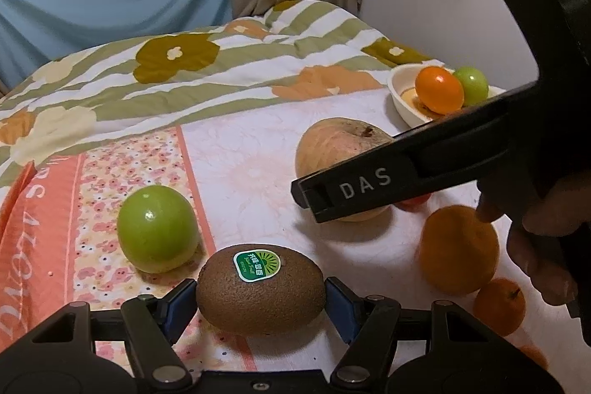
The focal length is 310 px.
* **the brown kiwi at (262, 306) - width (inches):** 2.3
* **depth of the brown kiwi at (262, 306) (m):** 0.126
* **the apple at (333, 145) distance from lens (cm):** 17.6
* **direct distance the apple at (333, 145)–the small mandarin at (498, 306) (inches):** 5.6
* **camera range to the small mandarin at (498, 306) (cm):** 14.1
